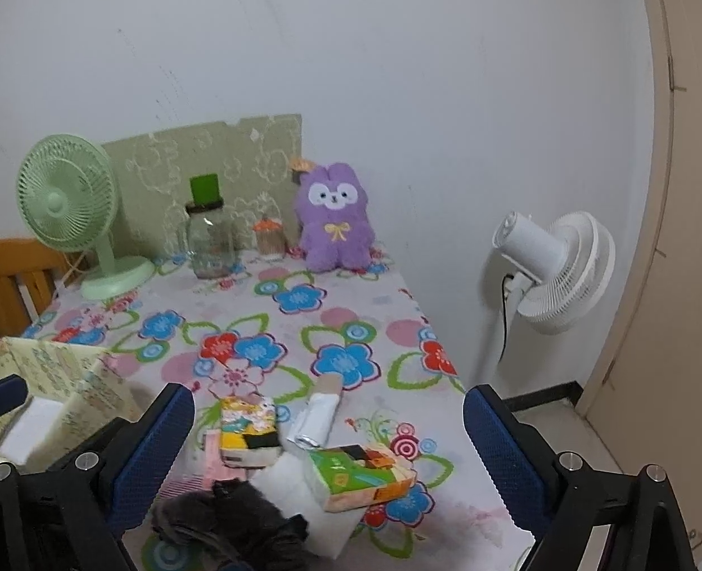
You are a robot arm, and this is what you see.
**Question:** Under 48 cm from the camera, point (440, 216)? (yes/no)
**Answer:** no

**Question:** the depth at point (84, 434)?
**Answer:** 20.0 cm

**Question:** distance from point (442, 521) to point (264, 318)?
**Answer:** 36.0 cm

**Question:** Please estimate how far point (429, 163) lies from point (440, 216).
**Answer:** 12.7 cm

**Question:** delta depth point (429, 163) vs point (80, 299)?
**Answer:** 17.9 cm

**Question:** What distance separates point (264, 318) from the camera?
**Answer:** 48.6 cm

